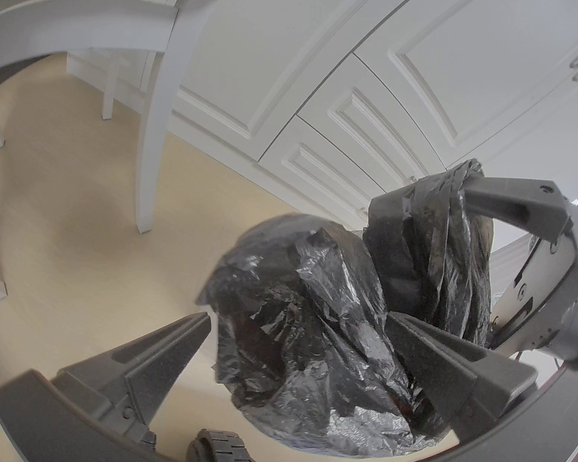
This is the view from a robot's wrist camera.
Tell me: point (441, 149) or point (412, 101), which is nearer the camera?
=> Point (412, 101)
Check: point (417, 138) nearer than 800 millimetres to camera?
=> Yes
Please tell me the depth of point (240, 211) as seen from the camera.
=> 529 millimetres
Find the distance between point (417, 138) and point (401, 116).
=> 76 millimetres
